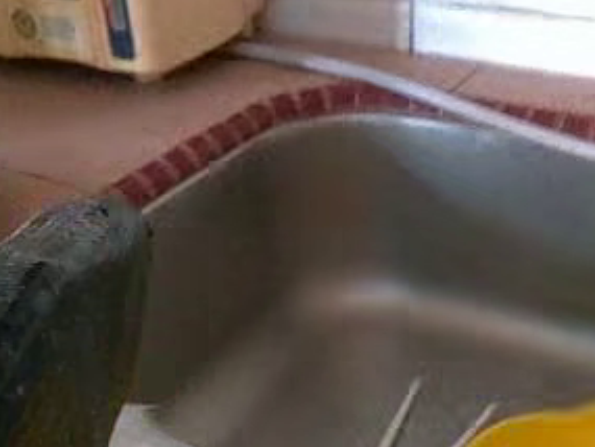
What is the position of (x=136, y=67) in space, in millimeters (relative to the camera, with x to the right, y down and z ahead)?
(-100, -99, 524)

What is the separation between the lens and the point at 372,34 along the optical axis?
2.018 feet

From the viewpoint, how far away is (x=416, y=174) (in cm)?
53.4

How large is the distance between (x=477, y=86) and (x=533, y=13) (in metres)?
0.065

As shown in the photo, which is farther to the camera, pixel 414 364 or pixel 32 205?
pixel 414 364

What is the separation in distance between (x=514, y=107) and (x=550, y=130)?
3.5 centimetres

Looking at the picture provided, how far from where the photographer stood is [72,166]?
1.540 feet

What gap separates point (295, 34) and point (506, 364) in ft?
0.980

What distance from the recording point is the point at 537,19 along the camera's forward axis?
0.546 metres

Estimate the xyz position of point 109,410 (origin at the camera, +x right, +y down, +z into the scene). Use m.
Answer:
(-0.019, 0.019, 0.088)

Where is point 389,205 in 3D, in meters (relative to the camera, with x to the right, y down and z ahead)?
(0.062, -0.013, 0.551)

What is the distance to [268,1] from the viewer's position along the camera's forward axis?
25.46 inches

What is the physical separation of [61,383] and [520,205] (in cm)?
45.7

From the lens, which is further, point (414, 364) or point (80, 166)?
point (414, 364)

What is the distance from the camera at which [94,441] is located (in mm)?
83

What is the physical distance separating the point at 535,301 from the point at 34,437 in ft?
1.614

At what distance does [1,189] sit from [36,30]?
0.148 metres

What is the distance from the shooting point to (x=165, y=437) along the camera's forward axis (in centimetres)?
23.0

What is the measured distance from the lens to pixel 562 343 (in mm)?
521

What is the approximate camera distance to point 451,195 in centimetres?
52.6
